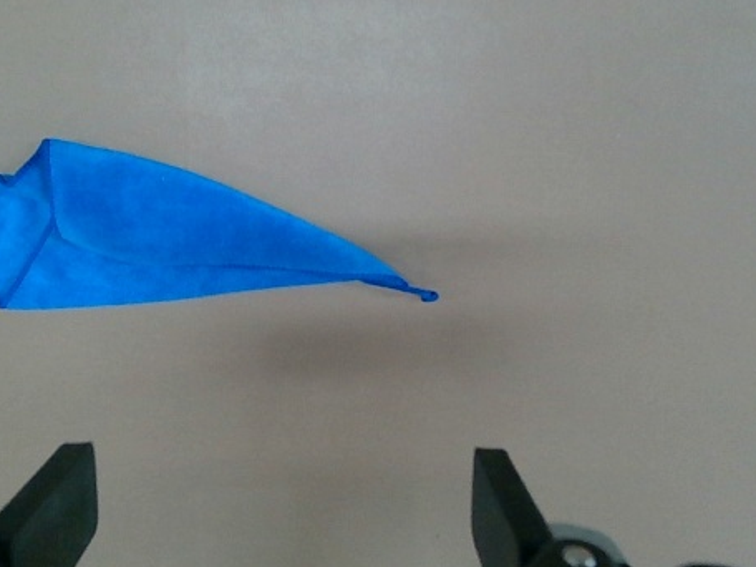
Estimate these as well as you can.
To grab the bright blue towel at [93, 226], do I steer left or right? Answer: left
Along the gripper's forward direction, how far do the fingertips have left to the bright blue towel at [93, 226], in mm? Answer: approximately 374 mm
